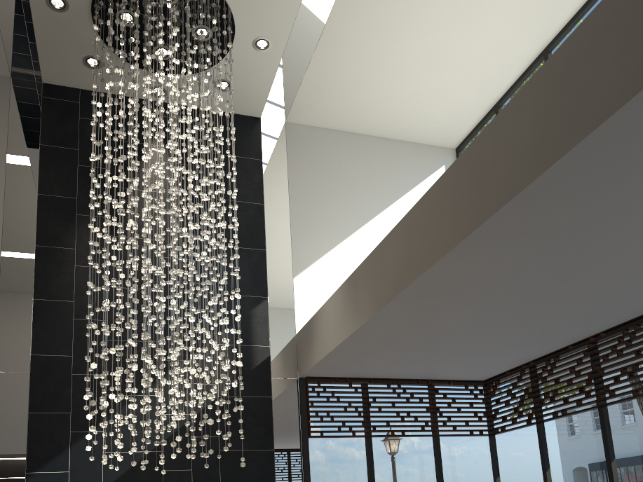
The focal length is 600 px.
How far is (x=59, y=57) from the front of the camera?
664cm

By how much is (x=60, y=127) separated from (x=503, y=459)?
235 inches

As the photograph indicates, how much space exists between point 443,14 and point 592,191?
381 cm

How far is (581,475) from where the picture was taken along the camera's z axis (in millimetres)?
5365

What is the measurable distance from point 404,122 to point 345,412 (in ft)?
12.0

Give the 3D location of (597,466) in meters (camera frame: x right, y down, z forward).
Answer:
(2.53, 2.01, 5.21)

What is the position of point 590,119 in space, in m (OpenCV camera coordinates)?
(1.12, -0.49, 2.74)

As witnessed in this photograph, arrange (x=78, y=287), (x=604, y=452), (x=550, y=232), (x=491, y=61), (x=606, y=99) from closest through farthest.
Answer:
1. (x=606, y=99)
2. (x=550, y=232)
3. (x=604, y=452)
4. (x=78, y=287)
5. (x=491, y=61)

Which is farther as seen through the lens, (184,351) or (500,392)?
(500,392)

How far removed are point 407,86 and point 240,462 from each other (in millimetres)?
4502

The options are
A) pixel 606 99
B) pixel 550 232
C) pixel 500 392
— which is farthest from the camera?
pixel 500 392

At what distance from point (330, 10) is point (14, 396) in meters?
4.65

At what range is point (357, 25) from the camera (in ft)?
21.4

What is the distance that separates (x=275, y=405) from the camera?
615cm

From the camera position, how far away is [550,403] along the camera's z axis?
583 cm

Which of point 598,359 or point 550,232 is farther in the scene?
point 598,359

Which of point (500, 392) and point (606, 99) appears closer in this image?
point (606, 99)

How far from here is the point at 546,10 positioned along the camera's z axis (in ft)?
21.4

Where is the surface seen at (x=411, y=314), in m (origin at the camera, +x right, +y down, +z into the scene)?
(0.69, 0.56, 4.67)

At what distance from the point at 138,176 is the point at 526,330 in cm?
429

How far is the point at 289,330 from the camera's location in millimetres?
6574

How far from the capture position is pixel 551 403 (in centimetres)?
587

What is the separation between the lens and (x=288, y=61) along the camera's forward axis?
6.89m
